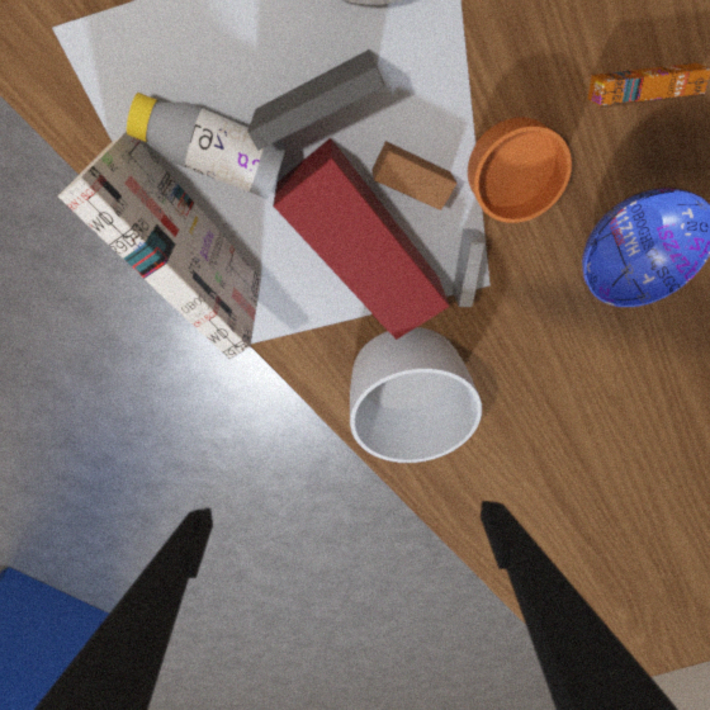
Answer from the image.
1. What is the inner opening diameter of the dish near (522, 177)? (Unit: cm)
7.0
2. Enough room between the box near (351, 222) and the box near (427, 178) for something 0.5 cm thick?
yes
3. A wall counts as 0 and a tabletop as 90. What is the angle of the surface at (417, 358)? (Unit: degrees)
2
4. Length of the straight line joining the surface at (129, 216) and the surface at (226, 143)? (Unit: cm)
8.6
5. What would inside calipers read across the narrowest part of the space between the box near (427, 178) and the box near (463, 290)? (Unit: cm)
3.9
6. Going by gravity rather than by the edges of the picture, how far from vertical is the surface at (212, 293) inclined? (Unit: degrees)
0
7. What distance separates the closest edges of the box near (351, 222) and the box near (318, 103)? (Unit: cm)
2.9
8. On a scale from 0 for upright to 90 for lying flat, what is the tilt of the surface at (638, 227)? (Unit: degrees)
90
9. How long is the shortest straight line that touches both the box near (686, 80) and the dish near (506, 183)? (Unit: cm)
3.3
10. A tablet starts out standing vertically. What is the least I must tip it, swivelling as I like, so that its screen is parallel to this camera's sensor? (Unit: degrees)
51
